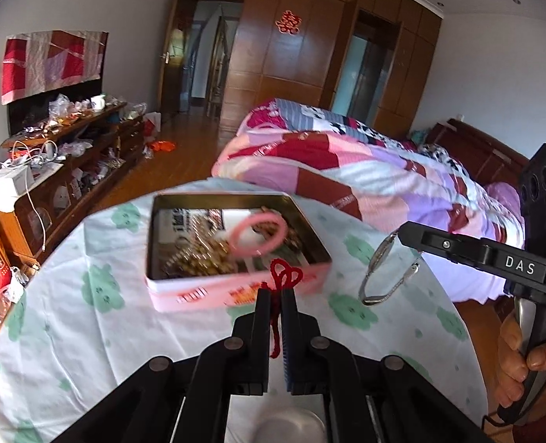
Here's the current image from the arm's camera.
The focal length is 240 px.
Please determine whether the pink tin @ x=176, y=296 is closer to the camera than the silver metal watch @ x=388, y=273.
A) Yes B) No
A)
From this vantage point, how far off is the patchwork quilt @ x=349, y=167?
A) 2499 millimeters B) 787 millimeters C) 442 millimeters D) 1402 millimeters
B)
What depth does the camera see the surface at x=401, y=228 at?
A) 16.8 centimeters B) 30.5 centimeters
A)
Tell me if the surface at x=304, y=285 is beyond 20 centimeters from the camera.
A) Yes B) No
A)
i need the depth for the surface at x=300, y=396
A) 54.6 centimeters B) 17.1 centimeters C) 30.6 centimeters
B)
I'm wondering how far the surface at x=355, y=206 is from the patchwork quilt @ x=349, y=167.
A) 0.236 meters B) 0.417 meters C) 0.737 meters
A)
